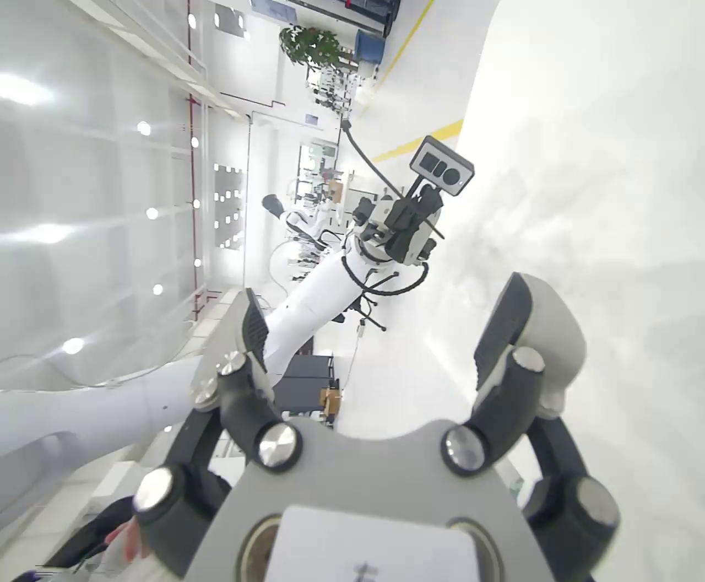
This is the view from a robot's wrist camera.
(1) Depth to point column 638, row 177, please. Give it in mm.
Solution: Approximately 188 mm
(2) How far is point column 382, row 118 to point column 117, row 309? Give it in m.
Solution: Approximately 5.585 m
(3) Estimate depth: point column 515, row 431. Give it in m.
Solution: Approximately 0.061 m
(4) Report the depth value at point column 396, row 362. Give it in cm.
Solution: Approximately 241.7 cm
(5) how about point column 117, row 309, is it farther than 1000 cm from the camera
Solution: No
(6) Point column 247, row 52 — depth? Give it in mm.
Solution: Approximately 5363 mm
